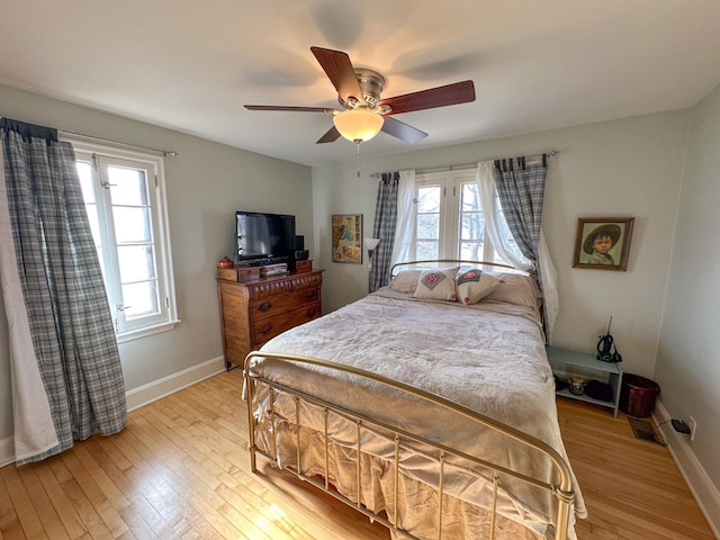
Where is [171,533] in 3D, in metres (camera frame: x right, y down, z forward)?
(-0.95, 1.33, 1.46)

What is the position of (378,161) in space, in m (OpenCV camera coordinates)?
(0.23, -1.37, 3.65)

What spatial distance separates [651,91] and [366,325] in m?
2.53

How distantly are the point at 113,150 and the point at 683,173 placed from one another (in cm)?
452

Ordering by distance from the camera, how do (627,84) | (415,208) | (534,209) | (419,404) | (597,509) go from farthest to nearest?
(415,208) > (534,209) > (627,84) > (597,509) > (419,404)

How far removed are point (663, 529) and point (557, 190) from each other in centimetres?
243

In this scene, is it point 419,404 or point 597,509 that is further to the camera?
point 597,509

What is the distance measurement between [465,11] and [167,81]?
1778 mm

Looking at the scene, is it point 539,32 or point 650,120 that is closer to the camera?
point 539,32

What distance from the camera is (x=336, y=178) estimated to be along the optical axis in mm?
4027

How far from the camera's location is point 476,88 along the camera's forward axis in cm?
194

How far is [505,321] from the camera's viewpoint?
2.14 metres

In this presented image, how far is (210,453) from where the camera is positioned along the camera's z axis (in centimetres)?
199

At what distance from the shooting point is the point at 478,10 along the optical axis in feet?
4.10

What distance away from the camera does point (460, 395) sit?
1.22 m

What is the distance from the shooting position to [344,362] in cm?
152

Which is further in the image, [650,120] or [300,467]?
[650,120]

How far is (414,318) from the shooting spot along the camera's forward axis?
7.32 ft

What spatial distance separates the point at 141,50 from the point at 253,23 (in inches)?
27.2

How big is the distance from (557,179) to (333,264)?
2.82 meters

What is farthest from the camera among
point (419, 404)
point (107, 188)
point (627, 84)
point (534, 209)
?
point (534, 209)

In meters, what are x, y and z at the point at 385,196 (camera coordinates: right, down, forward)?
(0.31, -0.91, 3.56)

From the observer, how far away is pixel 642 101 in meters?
2.13
